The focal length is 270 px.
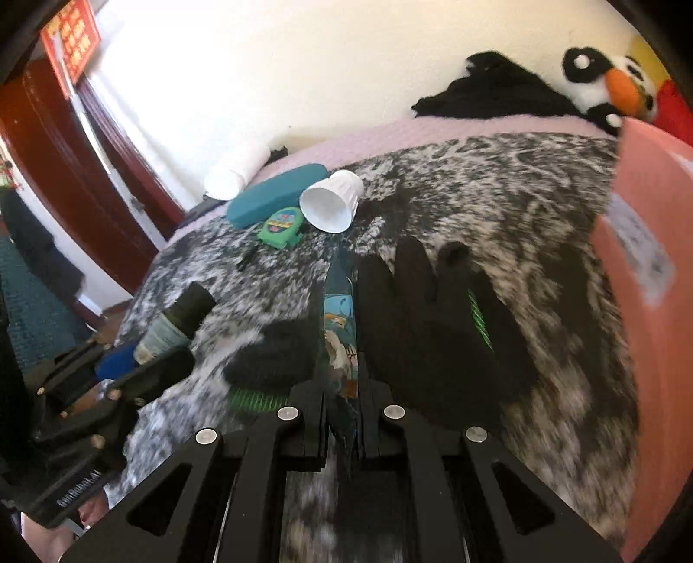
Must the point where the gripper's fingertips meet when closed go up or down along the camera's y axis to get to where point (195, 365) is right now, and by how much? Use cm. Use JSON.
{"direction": "down", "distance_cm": 4.3}

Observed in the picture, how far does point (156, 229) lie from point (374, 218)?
82.4 centimetres

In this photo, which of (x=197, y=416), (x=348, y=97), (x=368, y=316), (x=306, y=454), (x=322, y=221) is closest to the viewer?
(x=306, y=454)

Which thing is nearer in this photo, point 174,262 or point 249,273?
point 249,273

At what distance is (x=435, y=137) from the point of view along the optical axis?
0.38 m

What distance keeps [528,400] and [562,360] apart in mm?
41

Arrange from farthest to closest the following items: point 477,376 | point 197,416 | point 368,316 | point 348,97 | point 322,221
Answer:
1. point 348,97
2. point 322,221
3. point 197,416
4. point 368,316
5. point 477,376

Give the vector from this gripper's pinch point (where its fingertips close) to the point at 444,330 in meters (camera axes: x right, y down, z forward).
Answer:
(0.065, -0.013, 0.031)

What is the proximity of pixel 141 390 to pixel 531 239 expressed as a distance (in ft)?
1.05

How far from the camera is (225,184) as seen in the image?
0.50 m

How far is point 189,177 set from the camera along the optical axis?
0.71m

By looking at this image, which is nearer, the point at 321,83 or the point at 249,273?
the point at 249,273

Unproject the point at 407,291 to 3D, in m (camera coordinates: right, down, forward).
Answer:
(0.049, -0.002, 0.191)

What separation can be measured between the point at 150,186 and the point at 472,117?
3.190 ft

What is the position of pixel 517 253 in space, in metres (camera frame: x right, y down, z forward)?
(0.160, -0.037, 0.201)

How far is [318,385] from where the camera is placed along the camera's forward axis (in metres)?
0.09

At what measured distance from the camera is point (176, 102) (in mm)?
495

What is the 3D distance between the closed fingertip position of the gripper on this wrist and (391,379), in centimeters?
4.1

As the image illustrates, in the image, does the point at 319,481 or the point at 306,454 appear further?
the point at 319,481

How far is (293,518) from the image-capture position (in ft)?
0.45

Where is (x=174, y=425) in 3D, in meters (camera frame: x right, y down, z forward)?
(-0.179, 0.142, 0.219)

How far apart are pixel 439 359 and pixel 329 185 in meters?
0.21

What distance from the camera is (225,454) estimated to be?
62 millimetres

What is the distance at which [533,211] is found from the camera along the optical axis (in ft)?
0.72

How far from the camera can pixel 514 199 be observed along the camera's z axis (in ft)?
0.78

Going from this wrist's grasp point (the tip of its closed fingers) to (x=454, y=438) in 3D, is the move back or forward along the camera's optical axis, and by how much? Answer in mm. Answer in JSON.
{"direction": "back", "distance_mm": 61}

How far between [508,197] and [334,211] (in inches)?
7.88
